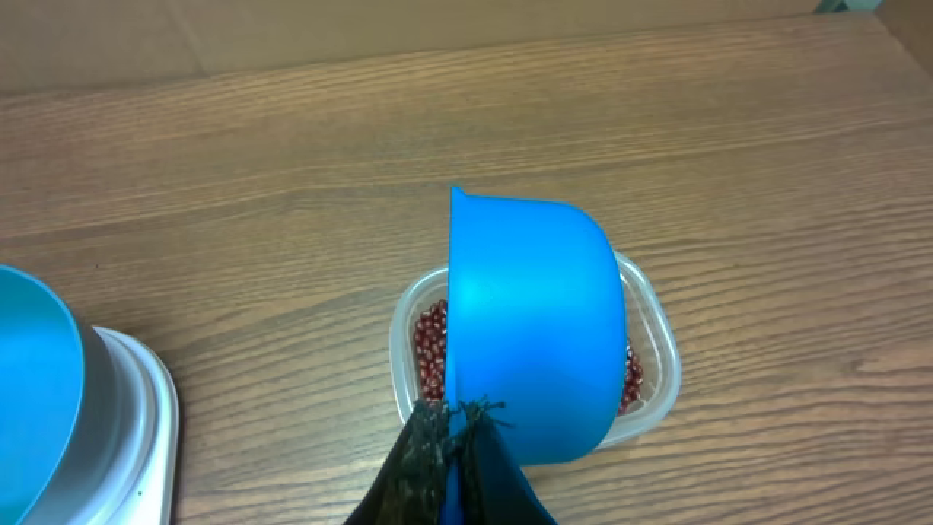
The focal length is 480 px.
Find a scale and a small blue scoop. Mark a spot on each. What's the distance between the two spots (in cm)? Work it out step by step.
Scale: at (131, 496), depth ≈ 26.8 cm
Small blue scoop: at (535, 311), depth ≈ 10.9 cm
Gap across the image ≈ 24.0 cm
Depth gap = 26.8 − 10.9 = 15.9 cm
Straight-line distance = √(gap across the image² + depth gap²) = √(24.0² + 15.9²) = 28.8 cm
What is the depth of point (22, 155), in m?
0.406
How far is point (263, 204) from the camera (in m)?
0.389
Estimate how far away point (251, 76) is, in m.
0.455
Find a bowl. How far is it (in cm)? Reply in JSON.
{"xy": [646, 320], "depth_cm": 28.2}
